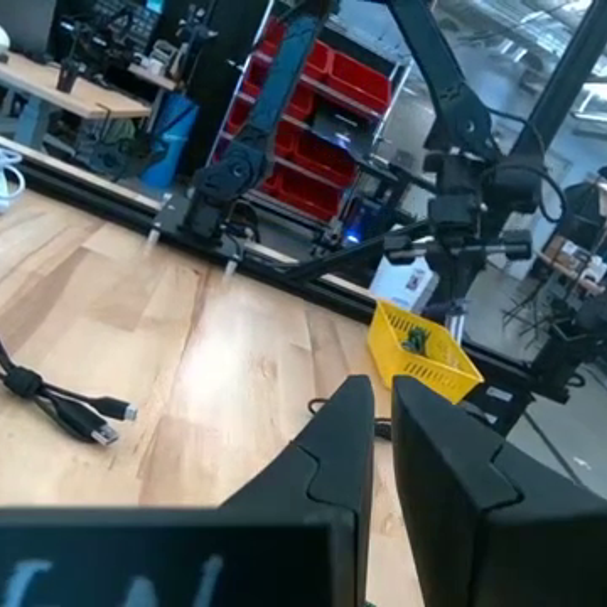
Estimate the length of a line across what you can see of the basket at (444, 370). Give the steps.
True span ≈ 14.9 cm
Edges: (368, 336), (476, 384)
Span in the image = √((476 - 368)² + (384 - 336)²) = 118 px
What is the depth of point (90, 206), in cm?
70.4
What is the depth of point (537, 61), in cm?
453.0
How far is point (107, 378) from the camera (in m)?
0.410
